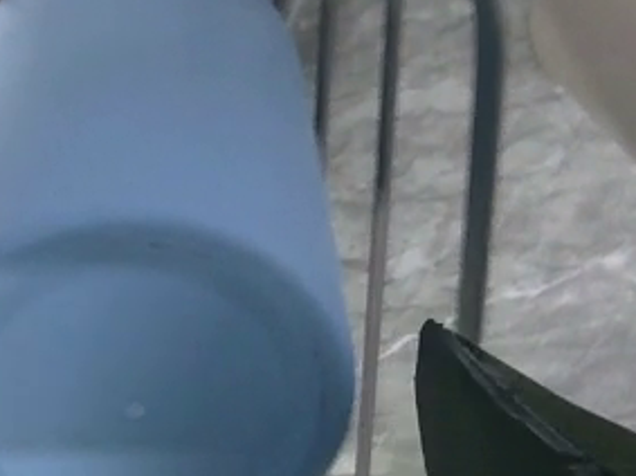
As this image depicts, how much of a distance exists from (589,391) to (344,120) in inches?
5.78

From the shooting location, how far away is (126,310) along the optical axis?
0.11 metres

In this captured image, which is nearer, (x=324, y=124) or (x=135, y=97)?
(x=135, y=97)

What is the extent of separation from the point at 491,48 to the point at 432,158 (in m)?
0.04

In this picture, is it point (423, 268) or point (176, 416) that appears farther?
point (423, 268)

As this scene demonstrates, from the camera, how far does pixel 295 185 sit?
128 millimetres

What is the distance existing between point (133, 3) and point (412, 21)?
115mm

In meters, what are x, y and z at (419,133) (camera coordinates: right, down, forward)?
(0.030, -0.032, 0.277)

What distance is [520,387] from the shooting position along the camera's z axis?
0.386 feet

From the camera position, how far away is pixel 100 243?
0.10m

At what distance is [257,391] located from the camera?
0.12 metres

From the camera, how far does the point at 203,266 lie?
10.7cm

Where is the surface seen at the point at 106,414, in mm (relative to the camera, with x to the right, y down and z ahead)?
(-28, 23, 113)

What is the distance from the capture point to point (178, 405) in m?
0.11

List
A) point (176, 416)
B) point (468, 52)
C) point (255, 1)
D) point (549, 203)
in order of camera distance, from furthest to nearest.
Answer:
point (549, 203) > point (468, 52) > point (255, 1) > point (176, 416)

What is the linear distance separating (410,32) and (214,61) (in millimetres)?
125

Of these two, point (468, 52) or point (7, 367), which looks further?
point (468, 52)

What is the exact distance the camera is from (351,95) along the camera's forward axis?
266mm

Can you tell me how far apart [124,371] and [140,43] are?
0.06m

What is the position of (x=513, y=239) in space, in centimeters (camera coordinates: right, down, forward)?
(6.3, 0.0, 30.1)

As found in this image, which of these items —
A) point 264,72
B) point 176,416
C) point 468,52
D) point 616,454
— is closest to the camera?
point 616,454

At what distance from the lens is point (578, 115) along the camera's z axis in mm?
286

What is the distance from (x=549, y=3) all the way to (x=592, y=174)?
0.219 ft
